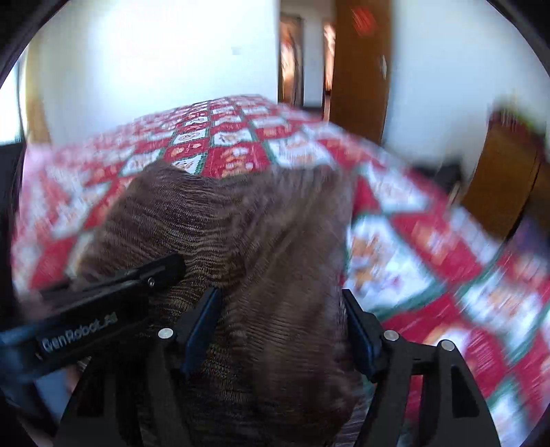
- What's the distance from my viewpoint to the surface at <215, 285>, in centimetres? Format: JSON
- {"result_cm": 12.0}
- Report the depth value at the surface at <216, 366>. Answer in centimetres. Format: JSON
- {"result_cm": 9.0}
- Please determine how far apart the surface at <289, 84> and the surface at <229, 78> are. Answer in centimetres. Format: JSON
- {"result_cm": 208.2}
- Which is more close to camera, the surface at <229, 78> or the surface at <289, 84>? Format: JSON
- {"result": "surface at <229, 78>"}
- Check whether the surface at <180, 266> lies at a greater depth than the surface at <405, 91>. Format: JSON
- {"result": false}
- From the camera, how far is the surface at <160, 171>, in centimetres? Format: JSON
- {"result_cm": 17.6}
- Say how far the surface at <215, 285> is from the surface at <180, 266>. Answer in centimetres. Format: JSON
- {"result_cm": 2.6}
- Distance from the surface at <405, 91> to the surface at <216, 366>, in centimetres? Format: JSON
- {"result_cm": 217.6}
